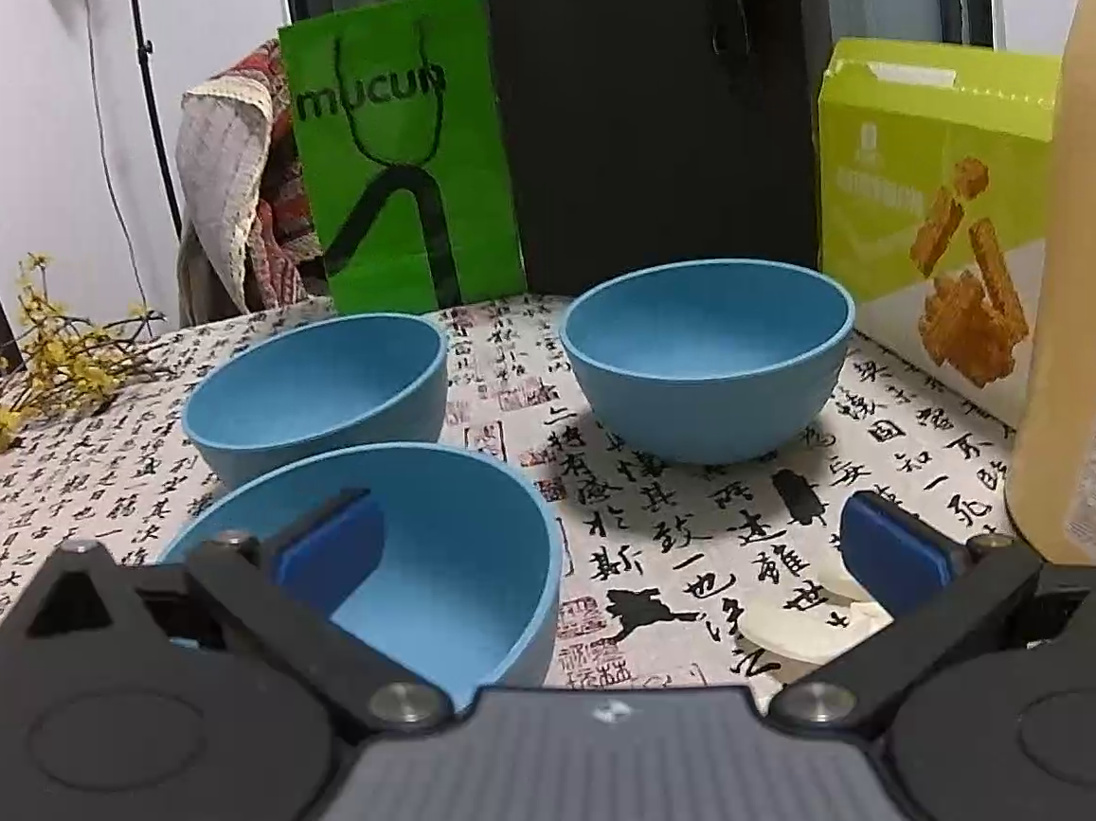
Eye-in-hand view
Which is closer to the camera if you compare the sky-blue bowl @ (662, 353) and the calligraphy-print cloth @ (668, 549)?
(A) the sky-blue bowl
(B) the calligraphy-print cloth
B

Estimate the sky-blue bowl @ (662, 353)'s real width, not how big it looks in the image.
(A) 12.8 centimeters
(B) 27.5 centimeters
A

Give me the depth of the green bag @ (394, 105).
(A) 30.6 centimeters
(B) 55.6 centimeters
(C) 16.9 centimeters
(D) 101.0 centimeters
B

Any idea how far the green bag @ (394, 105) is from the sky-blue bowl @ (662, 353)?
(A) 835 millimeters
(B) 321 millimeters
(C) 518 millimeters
B

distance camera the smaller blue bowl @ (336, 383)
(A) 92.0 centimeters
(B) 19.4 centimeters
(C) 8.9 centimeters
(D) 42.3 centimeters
D

